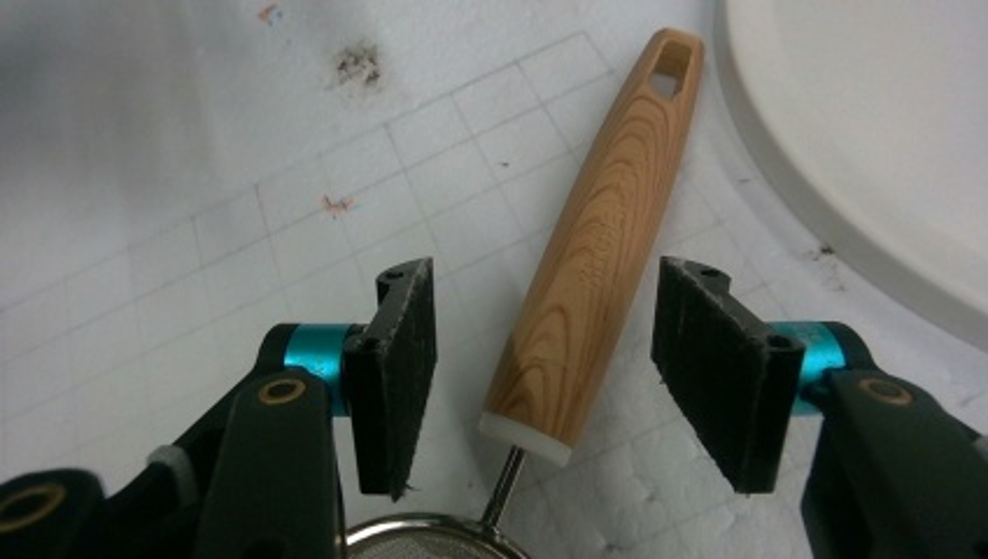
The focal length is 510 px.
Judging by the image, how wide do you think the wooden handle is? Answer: approx. 2.2 centimeters
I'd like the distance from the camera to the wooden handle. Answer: approx. 10.8 centimeters
